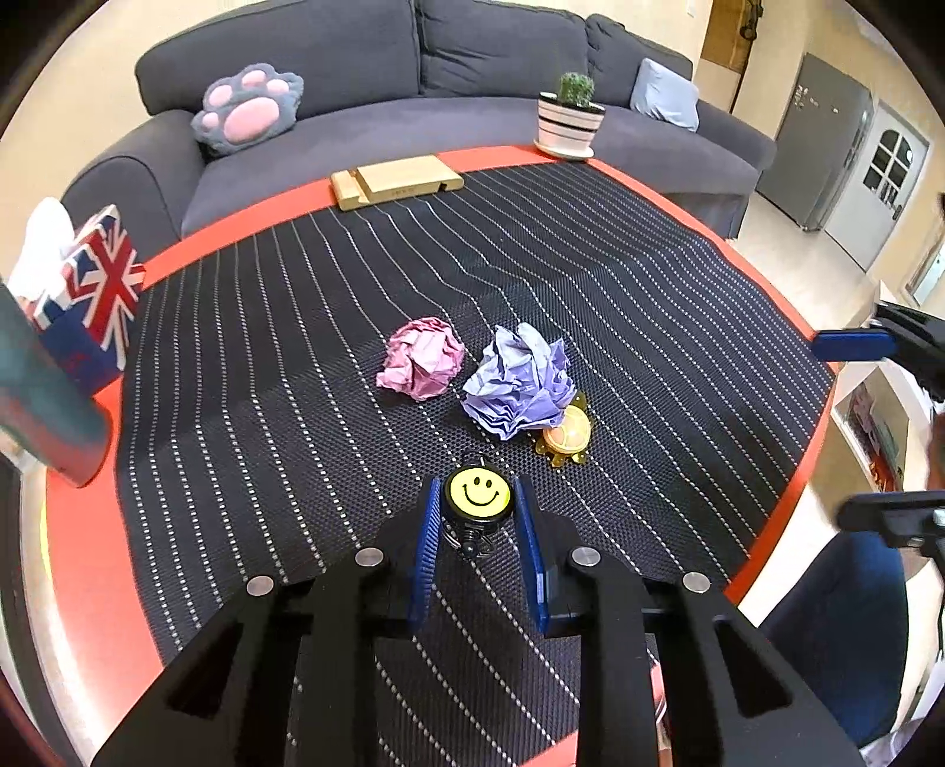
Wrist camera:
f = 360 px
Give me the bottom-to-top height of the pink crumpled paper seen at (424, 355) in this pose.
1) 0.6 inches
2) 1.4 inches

2) 1.4 inches

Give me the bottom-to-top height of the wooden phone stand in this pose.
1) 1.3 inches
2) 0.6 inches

2) 0.6 inches

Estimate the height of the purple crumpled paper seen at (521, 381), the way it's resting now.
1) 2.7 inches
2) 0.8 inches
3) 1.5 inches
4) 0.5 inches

3) 1.5 inches

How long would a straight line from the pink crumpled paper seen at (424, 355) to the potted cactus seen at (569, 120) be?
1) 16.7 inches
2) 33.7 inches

1) 16.7 inches

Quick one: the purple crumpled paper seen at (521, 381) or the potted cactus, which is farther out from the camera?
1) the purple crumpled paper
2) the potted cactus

2) the potted cactus

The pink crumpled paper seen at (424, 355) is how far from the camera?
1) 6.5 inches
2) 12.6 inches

1) 6.5 inches

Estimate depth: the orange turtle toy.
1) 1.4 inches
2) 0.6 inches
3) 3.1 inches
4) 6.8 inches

4) 6.8 inches

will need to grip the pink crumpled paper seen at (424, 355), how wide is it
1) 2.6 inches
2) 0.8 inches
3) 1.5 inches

3) 1.5 inches

